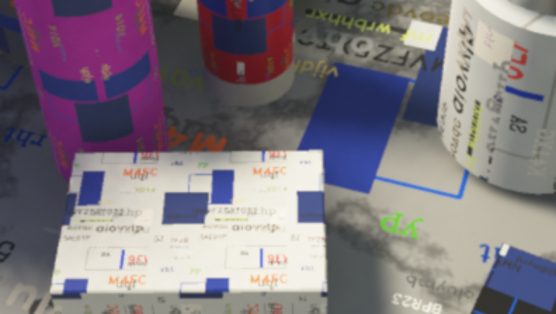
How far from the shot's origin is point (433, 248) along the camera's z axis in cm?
47.0

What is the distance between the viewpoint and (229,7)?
0.481 metres

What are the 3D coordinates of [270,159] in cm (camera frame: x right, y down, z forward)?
(-0.3, 0.1, 44.6)

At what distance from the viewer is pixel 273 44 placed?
0.502 meters

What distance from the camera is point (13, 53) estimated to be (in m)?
0.539

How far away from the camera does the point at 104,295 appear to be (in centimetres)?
40.6

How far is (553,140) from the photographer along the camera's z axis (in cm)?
45.5

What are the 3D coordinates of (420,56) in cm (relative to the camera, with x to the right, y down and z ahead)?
(7.3, -5.1, 54.9)

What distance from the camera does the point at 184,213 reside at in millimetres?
428

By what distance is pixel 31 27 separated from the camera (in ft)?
1.378

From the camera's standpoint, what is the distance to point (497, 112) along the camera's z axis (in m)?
0.453
